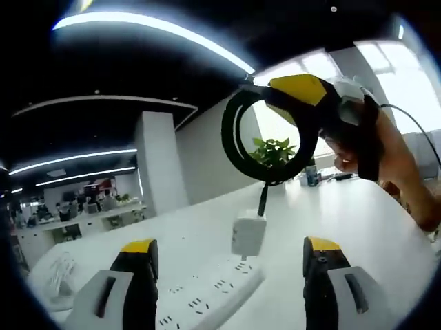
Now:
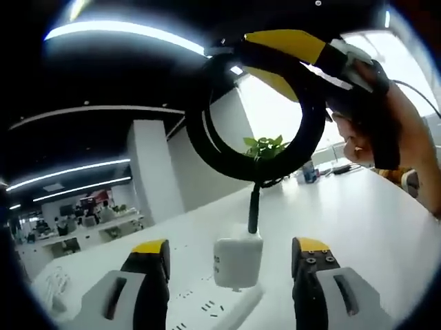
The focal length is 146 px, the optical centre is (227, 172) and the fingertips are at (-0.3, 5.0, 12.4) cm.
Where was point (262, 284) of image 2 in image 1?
[263, 271]
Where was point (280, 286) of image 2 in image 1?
[281, 274]
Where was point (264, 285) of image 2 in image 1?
[265, 272]
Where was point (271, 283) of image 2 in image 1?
[272, 272]
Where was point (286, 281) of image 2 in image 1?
[288, 271]
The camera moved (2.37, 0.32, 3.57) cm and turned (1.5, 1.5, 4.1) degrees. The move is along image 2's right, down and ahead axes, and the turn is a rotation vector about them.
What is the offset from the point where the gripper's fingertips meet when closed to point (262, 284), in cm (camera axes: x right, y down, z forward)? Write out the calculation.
Same point in image 1: (263, 271)
Lens distortion: too large to triangulate
Depth ~ 15.7 cm
Right of the camera ~ 5.0 cm
Down from the camera ~ 15.8 cm
Offset = (right, down, depth) - fingertips = (5.0, 15.8, 15.7) - (-0.3, 5.0, 12.4) = (5.3, 10.8, 3.3) cm
Is that point where the fingertips would close? no
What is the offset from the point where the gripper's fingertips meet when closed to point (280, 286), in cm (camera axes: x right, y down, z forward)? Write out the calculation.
Same point in image 1: (281, 274)
Lens distortion: too large to triangulate
Depth ~ 14.0 cm
Right of the camera ~ 7.1 cm
Down from the camera ~ 15.1 cm
Offset = (right, down, depth) - fingertips = (7.1, 15.1, 14.0) - (-0.3, 5.0, 12.4) = (7.4, 10.1, 1.6) cm
Is that point where the fingertips would close? no
